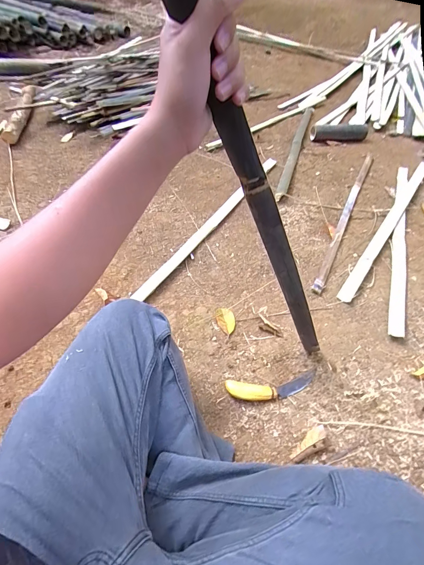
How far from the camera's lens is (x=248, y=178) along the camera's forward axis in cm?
37.9

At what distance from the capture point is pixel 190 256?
964mm

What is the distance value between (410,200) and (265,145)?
647 mm

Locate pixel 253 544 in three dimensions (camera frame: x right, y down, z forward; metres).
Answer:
(0.048, 0.303, 0.358)

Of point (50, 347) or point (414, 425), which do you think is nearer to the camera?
point (414, 425)

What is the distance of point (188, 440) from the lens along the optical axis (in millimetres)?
527

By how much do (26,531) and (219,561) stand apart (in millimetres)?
222

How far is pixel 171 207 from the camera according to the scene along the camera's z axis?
113.2cm

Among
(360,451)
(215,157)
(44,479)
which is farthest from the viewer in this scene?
(215,157)

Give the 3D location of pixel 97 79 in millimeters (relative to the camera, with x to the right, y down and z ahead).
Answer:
(-538, -953, 1477)

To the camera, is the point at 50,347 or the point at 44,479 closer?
the point at 44,479

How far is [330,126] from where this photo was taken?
157.3 centimetres

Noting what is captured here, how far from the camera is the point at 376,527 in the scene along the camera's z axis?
0.344 m

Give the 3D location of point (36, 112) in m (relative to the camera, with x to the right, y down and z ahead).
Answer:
(-0.847, -0.821, 1.516)

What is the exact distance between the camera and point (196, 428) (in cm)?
54.0

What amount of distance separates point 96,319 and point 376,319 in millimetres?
690

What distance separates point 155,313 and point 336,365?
0.447m

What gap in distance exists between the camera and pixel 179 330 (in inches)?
31.43

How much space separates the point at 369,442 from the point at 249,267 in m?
0.530

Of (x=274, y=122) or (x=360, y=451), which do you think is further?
(x=274, y=122)

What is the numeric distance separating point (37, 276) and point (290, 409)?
572mm

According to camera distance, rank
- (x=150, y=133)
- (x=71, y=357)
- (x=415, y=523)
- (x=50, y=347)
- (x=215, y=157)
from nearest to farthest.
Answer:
(x=150, y=133)
(x=415, y=523)
(x=71, y=357)
(x=50, y=347)
(x=215, y=157)

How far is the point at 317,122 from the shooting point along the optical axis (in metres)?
1.595
